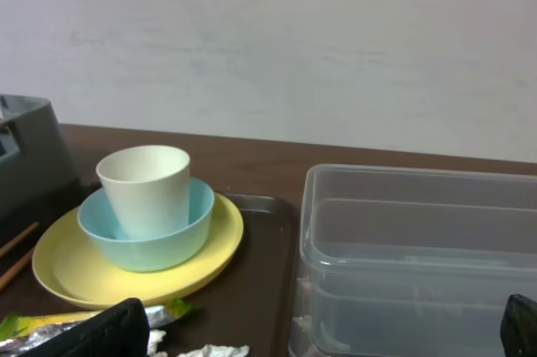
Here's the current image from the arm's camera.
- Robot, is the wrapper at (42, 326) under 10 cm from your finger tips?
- nope
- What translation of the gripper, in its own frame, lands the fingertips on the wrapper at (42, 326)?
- 19.0 cm left, then 11.2 cm down, then 11.4 cm forward
